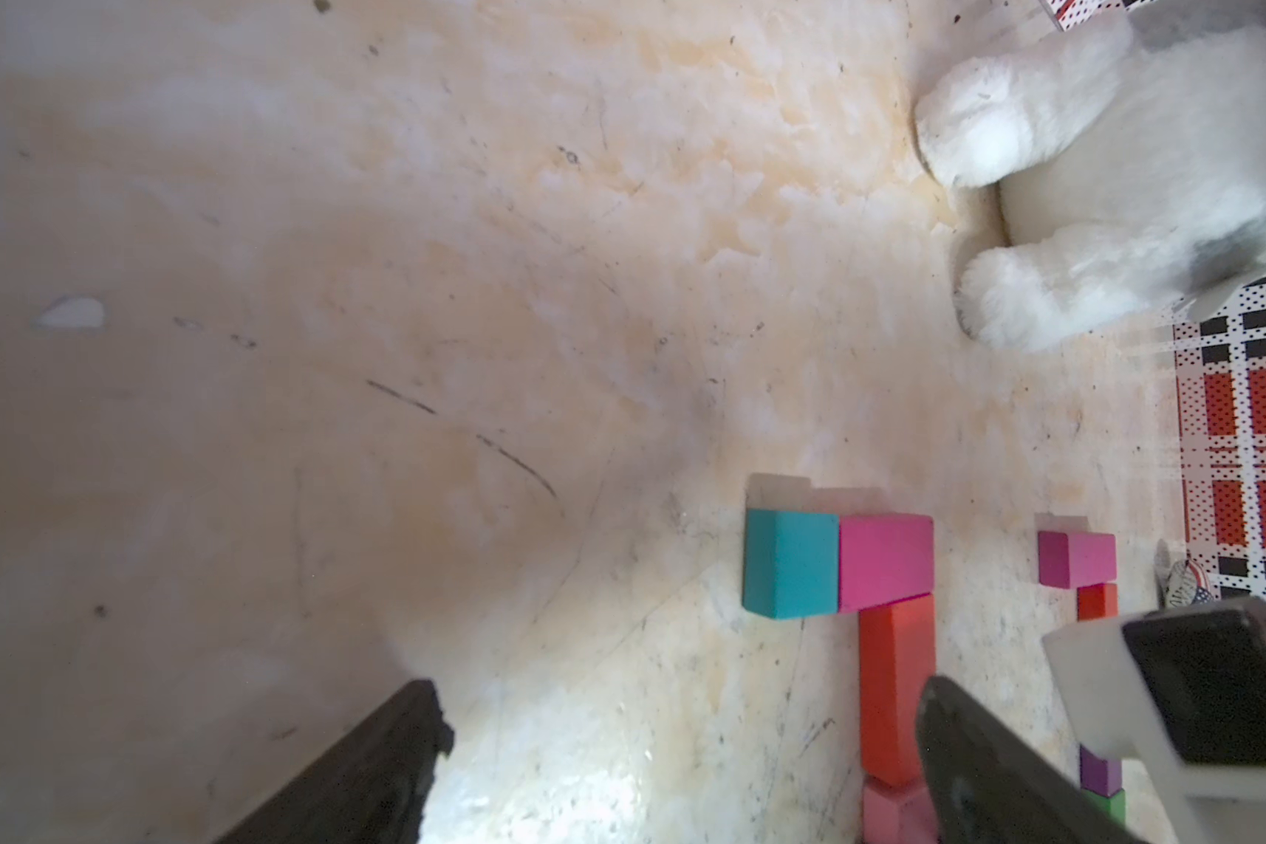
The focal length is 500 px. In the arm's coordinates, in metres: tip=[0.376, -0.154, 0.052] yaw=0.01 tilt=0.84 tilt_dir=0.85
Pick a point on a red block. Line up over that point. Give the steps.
Red block: at (897, 629)
Going straight down, the gripper lands at: (584, 653)
Gap right in the picture ≈ 0.118 m
Gap up in the picture ≈ -0.010 m (as if seen from straight overhead; perspective puts the point's pixel above the landing spot)
Picture right, in the arm's axes = (cos(yaw), sin(yaw)) = (cos(0.01), sin(0.01)) = (1.000, 0.010)
Picture up, in the arm's axes = (-sin(yaw), cos(yaw)) = (-0.010, 1.000)
Move = gap right × picture right + gap up × picture up = 0.118 × (1.000, 0.010) + (-0.010) × (-0.010, 1.000) = (0.118, -0.009) m
New position = tip + move = (0.376, -0.154) + (0.118, -0.009) = (0.494, -0.163) m
Distance to move = √(0.118² + (-0.009)²) = 0.118 m
Lined up to begin with (within 0.02 m)? 0.118 ≥ 0.02, so no
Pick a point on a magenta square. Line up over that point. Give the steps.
Magenta square: at (886, 543)
Going straight down, the gripper lands at: (584, 653)
Gap right in the picture ≈ 0.110 m
Gap up in the picture ≈ 0.020 m
Picture right, in the arm's axes = (cos(yaw), sin(yaw)) = (cos(0.01), sin(0.01)) = (1.000, 0.010)
Picture up, in the arm's axes = (-sin(yaw), cos(yaw)) = (-0.010, 1.000)
Move = gap right × picture right + gap up × picture up = 0.110 × (1.000, 0.010) + 0.020 × (-0.010, 1.000) = (0.110, 0.021) m
New position = tip + move = (0.376, -0.154) + (0.110, 0.021) = (0.486, -0.133) m
Distance to move = √(0.110² + 0.021²) = 0.112 m
Lined up to begin with (within 0.02 m)? 0.112 ≥ 0.02, so no
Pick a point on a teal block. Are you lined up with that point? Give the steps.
Teal block: at (793, 540)
Going straight down, the gripper lands at: (584, 653)
Gap right in the picture ≈ 0.062 m
Gap up in the picture ≈ 0.023 m
Picture right, in the arm's axes = (cos(yaw), sin(yaw)) = (cos(0.01), sin(0.01)) = (1.000, 0.010)
Picture up, in the arm's axes = (-sin(yaw), cos(yaw)) = (-0.010, 1.000)
Move = gap right × picture right + gap up × picture up = 0.062 × (1.000, 0.010) + 0.023 × (-0.010, 1.000) = (0.062, 0.024) m
New position = tip + move = (0.376, -0.154) + (0.062, 0.024) = (0.438, -0.130) m
Distance to move = √(0.062² + 0.024²) = 0.066 m
Lined up (within 0.02 m)? 0.066 ≥ 0.02, so no
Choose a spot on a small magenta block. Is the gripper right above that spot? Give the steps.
Small magenta block: at (1074, 555)
Going straight down, the gripper lands at: (584, 653)
Gap right in the picture ≈ 0.301 m
Gap up in the picture ≈ 0.000 m
Picture right, in the arm's axes = (cos(yaw), sin(yaw)) = (cos(0.01), sin(0.01)) = (1.000, 0.010)
Picture up, in the arm's axes = (-sin(yaw), cos(yaw)) = (-0.010, 1.000)
Move = gap right × picture right + gap up × picture up = 0.301 × (1.000, 0.010) + 0.000 × (-0.010, 1.000) = (0.301, 0.003) m
New position = tip + move = (0.376, -0.154) + (0.301, 0.003) = (0.677, -0.151) m
Distance to move = √(0.301² + 0.003²) = 0.301 m
Lined up (within 0.02 m)? 0.301 ≥ 0.02, so no
